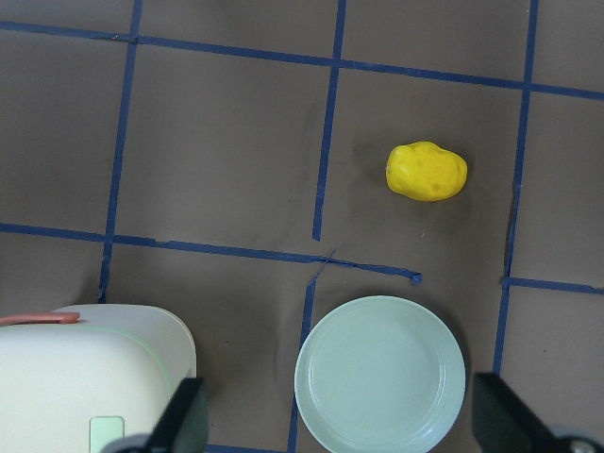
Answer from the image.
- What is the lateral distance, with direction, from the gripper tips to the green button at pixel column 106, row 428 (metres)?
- left: 0.166 m
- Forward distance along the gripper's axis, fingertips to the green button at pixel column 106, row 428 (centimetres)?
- approx. 16.7 cm
